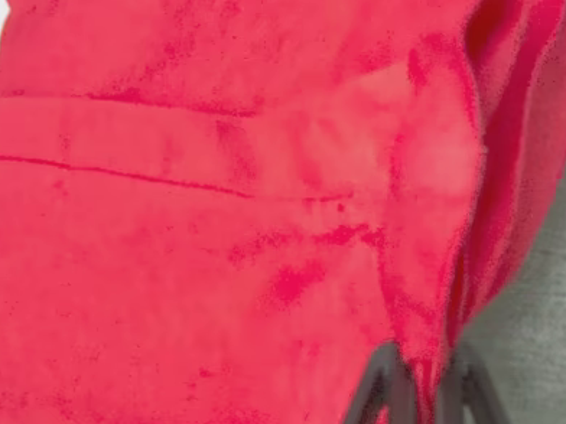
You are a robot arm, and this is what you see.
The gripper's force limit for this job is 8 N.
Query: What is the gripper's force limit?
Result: The gripper's force limit is 8 N.
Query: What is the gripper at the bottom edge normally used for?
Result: grasping and holding objects
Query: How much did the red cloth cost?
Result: I can't tell the cloth's price from the photo.
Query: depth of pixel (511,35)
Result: That's 12.5 cm.
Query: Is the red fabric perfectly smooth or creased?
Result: creased
